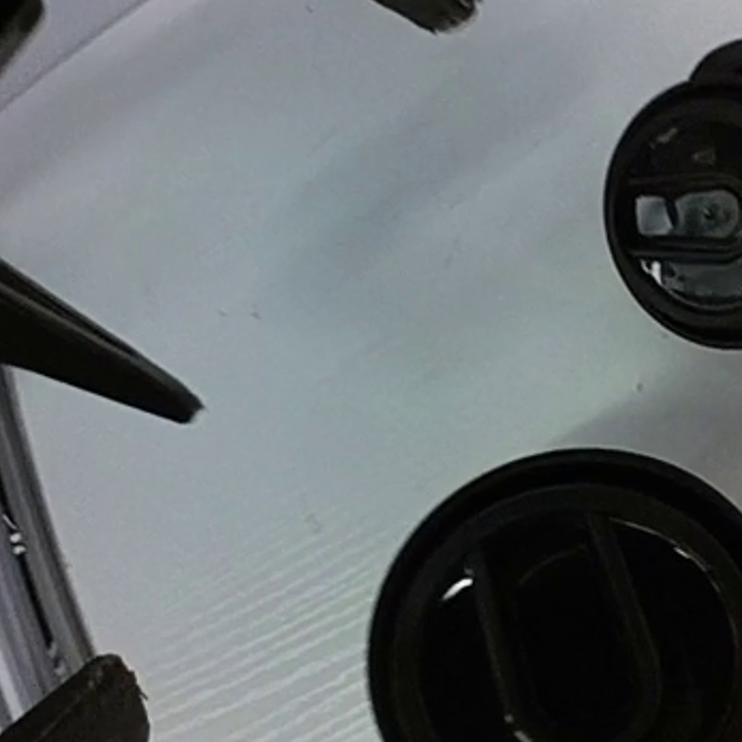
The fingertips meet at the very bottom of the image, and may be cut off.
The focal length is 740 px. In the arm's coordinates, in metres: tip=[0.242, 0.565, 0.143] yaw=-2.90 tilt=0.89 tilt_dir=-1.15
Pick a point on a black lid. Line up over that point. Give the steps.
Black lid: pixel (580, 621)
Where the gripper would land: (497, 690)
Gap right in the image ≈ 0.015 m
Gap up in the image ≈ 0.013 m
Image right, in the arm's axes = (cos(yaw), sin(yaw)) = (cos(-2.90), sin(-2.90)) = (-0.971, -0.239)
Image up, in the arm's axes = (-sin(yaw), cos(yaw)) = (0.239, -0.971)
Move = gap right * image right + gap up * image up = 0.015 * (-0.971, -0.239) + 0.013 * (0.239, -0.971) = (-0.011, -0.016) m
Goal = tip + move = (0.242, 0.565) + (-0.011, -0.016) = (0.231, 0.549) m
Length of the move = sqrt((-0.011)^2 + (-0.016)^2) = 0.019 m
Lined up to begin with (within 0.02 m)? 0.019 < 0.02, so yes
